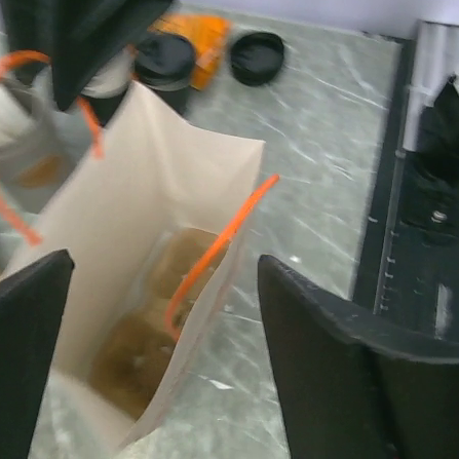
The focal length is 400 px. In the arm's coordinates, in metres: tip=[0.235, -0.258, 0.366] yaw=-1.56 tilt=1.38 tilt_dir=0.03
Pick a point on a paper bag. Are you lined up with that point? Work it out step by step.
Paper bag: pixel (101, 227)
Going straight down, the gripper lands at: (200, 376)
Gap right in the picture ≈ -0.073 m
Gap up in the picture ≈ 0.093 m
Picture right, in the arm's axes = (cos(yaw), sin(yaw)) = (cos(-1.56), sin(-1.56)) = (0.011, -1.000)
Picture up, in the arm's axes = (-sin(yaw), cos(yaw)) = (1.000, 0.011)
Move = gap right × picture right + gap up × picture up = -0.073 × (0.011, -1.000) + 0.093 × (1.000, 0.011) = (0.092, 0.074) m
New position = tip + move = (0.235, -0.258) + (0.092, 0.074) = (0.327, -0.184) m
Length of the move = √(0.092² + 0.074²) = 0.118 m
Lined up (within 0.02 m)? 0.118 ≥ 0.02, so no
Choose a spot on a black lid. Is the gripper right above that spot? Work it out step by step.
Black lid: pixel (164, 61)
Going straight down, the gripper lands at: (200, 376)
Gap right in the picture ≈ -0.035 m
Gap up in the picture ≈ 0.363 m
Picture right, in the arm's axes = (cos(yaw), sin(yaw)) = (cos(-1.56), sin(-1.56)) = (0.011, -1.000)
Picture up, in the arm's axes = (-sin(yaw), cos(yaw)) = (1.000, 0.011)
Move = gap right × picture right + gap up × picture up = -0.035 × (0.011, -1.000) + 0.363 × (1.000, 0.011) = (0.363, 0.039) m
New position = tip + move = (0.235, -0.258) + (0.363, 0.039) = (0.598, -0.219) m
Length of the move = √(0.363² + 0.039²) = 0.365 m
Lined up (within 0.02 m)? 0.365 ≥ 0.02, so no
